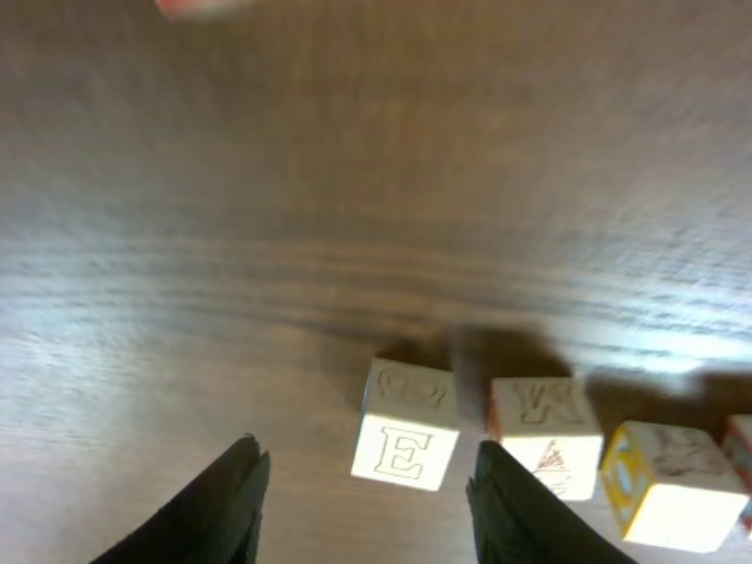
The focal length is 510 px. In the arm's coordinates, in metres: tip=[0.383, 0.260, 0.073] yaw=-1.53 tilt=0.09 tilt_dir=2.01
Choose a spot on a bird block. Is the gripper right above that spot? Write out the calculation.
Bird block: pixel (542, 420)
Where the gripper would land: (386, 274)
Gap right in the image ≈ 0.051 m
Gap up in the image ≈ -0.038 m
Image right, in the arm's axes = (cos(yaw), sin(yaw)) = (cos(-1.53), sin(-1.53)) = (0.041, -0.999)
Image up, in the arm's axes = (-sin(yaw), cos(yaw)) = (0.999, 0.041)
Move = gap right × image right + gap up × image up = 0.051 × (0.041, -0.999) + (-0.038) × (0.999, 0.041) = (-0.036, -0.053) m
Goal = tip + move = (0.383, 0.260) + (-0.036, -0.053) = (0.347, 0.207) m
Distance to move = √((-0.036)² + (-0.053)²) = 0.064 m
Lined up (within 0.02 m)? 0.064 ≥ 0.02, so no
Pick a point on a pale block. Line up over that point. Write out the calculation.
Pale block: pixel (409, 428)
Where the gripper would land: (386, 274)
Gap right in the image ≈ 0.009 m
Gap up in the image ≈ -0.038 m
Image right, in the arm's axes = (cos(yaw), sin(yaw)) = (cos(-1.53), sin(-1.53)) = (0.041, -0.999)
Image up, in the arm's axes = (-sin(yaw), cos(yaw)) = (0.999, 0.041)
Move = gap right × image right + gap up × image up = 0.009 × (0.041, -0.999) + (-0.038) × (0.999, 0.041) = (-0.038, -0.011) m
Goal = tip + move = (0.383, 0.260) + (-0.038, -0.011) = (0.345, 0.249) m
Distance to move = √((-0.038)² + (-0.011)²) = 0.040 m
Lined up already (within 0.02 m)? 0.040 ≥ 0.02, so no
